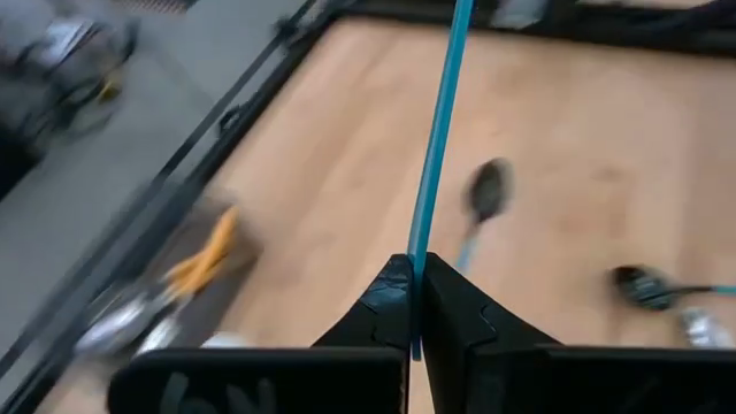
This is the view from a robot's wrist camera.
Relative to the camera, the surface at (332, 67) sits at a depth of 58.9 centimetres.
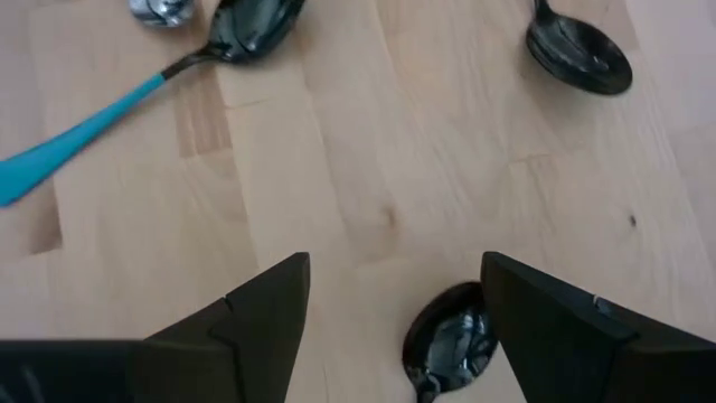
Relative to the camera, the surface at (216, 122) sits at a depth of 19.0 centimetres.
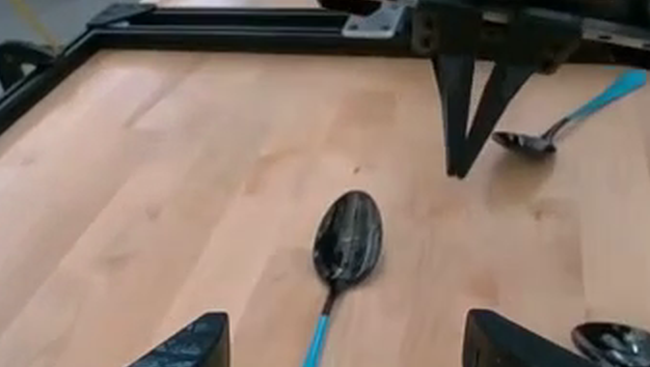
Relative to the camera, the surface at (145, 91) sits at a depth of 60.7 centimetres.
